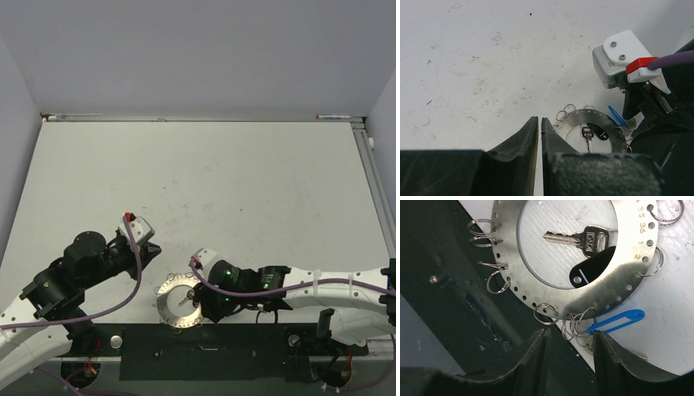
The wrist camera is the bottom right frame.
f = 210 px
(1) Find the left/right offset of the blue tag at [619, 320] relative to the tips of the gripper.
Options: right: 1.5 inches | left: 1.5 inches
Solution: right: 1.5 inches
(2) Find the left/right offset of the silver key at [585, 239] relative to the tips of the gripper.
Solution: right: 0.4 inches
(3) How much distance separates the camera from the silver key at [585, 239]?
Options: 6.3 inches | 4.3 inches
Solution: 6.3 inches
